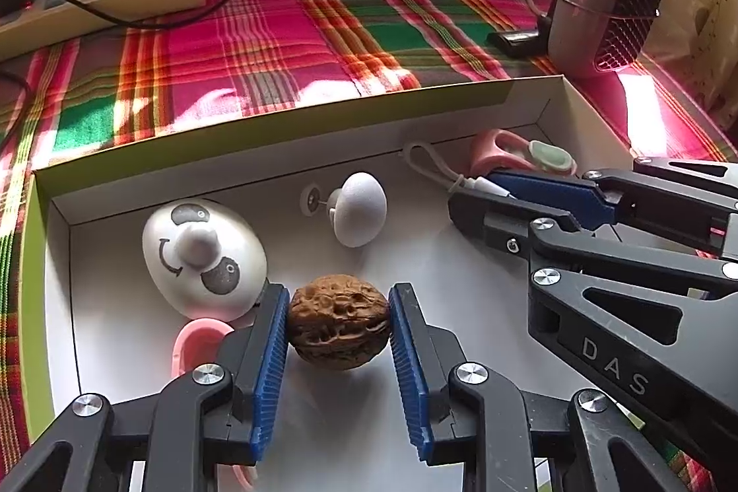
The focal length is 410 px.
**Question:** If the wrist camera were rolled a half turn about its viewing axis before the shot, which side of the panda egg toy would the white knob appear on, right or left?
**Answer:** left

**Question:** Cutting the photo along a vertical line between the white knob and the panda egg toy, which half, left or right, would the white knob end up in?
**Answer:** right

